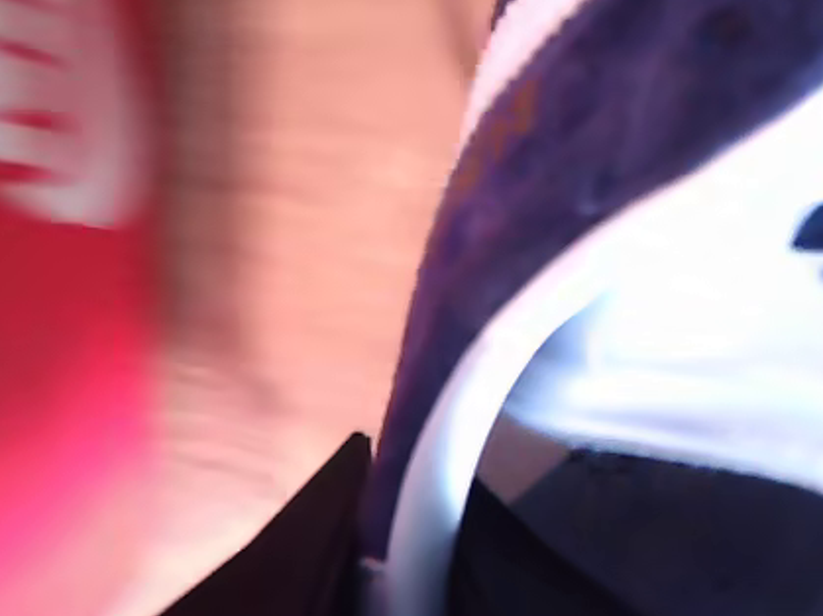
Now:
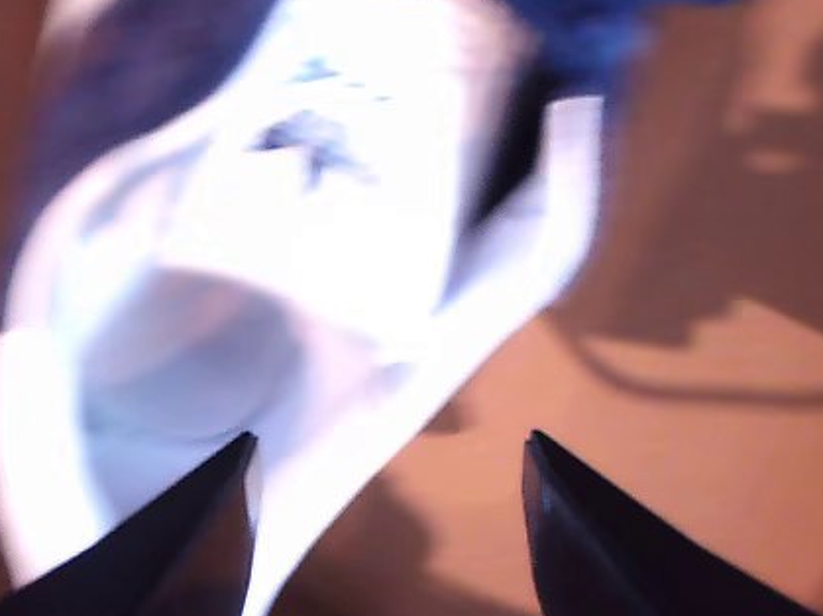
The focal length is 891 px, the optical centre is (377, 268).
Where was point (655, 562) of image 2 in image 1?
on the gripper
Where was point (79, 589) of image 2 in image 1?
on the gripper
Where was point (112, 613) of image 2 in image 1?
on the gripper
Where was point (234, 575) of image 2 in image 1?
on the gripper
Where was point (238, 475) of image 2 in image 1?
on the gripper
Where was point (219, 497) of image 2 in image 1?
on the gripper
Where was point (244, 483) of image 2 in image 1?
on the gripper
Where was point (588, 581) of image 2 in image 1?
on the gripper
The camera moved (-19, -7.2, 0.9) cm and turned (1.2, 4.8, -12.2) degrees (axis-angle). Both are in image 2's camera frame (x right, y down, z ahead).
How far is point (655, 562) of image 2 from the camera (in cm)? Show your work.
Same point in image 1: it moves with the camera, so can't triangulate
Depth by eye ~ 9.2 cm
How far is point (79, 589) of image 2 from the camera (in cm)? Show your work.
Same point in image 1: it moves with the camera, so can't triangulate
Depth by eye ~ 8.7 cm
